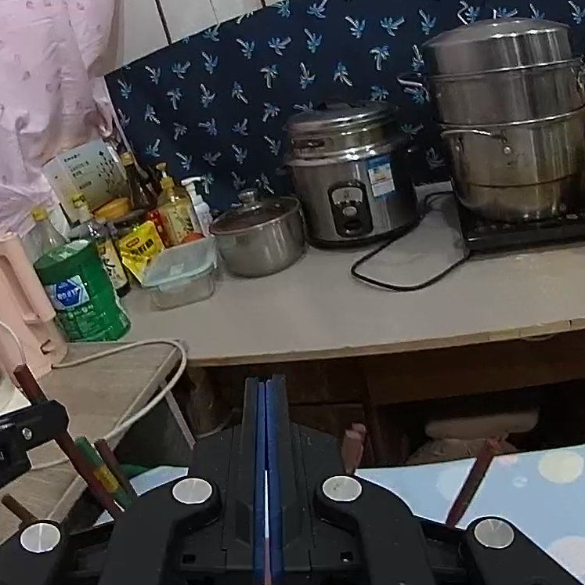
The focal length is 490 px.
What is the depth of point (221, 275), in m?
1.003
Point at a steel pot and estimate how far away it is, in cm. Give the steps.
Location: (260, 237)
Edges: (215, 239), (302, 225)
Size in pixels = sqrt((302 - 215)**2 + (239 - 225)**2) = 88 px
Actual size ~ 17.2 cm
Depth = focal length * actual size / size in pixels = 490 * 17.2 / 88 = 95.8 cm
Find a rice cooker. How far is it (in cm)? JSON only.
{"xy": [347, 163], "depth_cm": 85.4}
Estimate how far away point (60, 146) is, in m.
1.113
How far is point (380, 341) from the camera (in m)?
0.640
